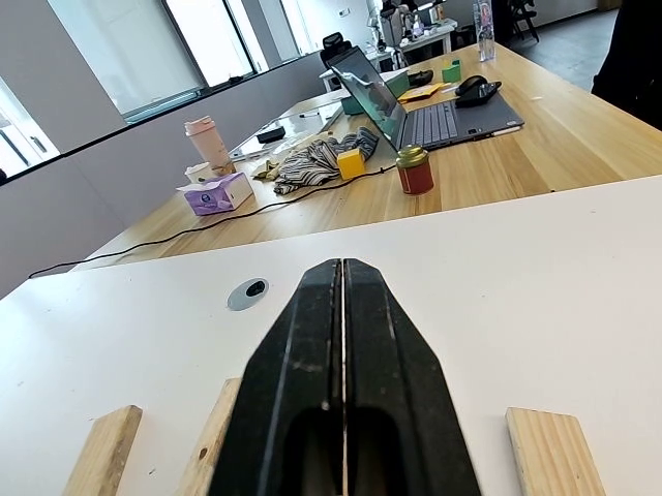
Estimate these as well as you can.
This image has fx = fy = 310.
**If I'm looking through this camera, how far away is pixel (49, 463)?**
28.4 cm

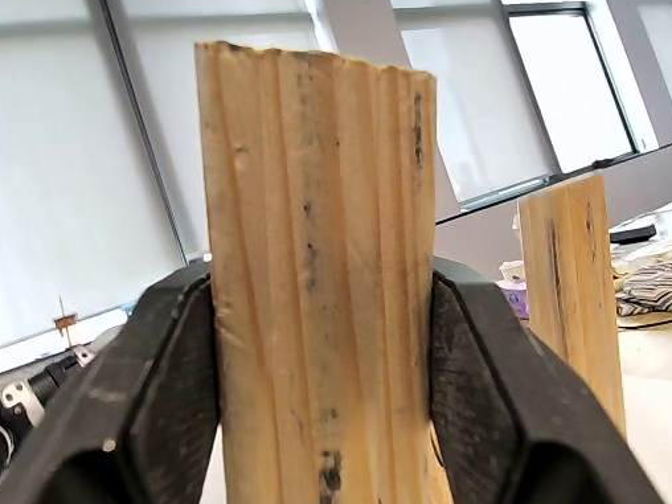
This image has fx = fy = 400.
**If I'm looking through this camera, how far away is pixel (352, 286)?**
7.5 cm

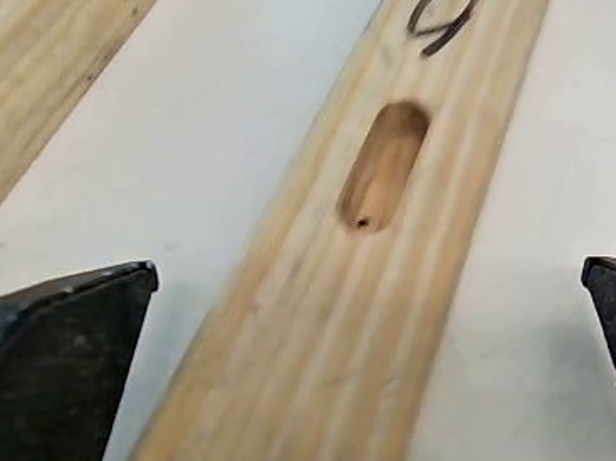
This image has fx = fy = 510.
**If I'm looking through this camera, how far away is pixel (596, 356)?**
9.4 cm

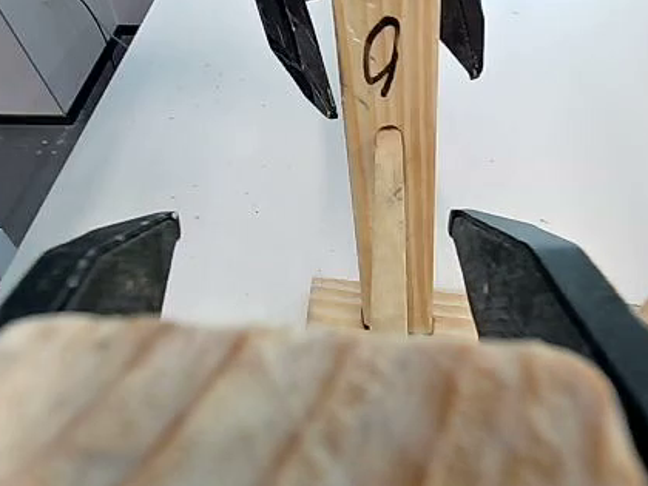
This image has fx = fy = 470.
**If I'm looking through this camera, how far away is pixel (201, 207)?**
34.2 cm

